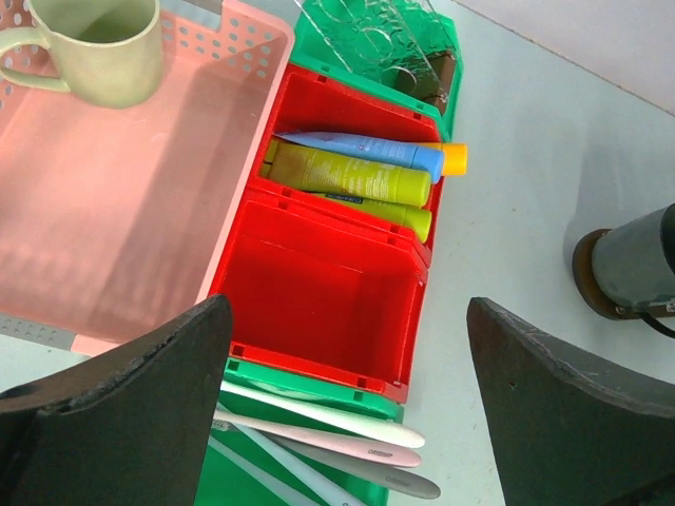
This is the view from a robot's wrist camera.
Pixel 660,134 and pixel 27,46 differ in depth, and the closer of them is pixel 27,46.
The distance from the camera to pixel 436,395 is 41.1cm.
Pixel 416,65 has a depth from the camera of 40.9cm.
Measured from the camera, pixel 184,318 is 12.3cm away.
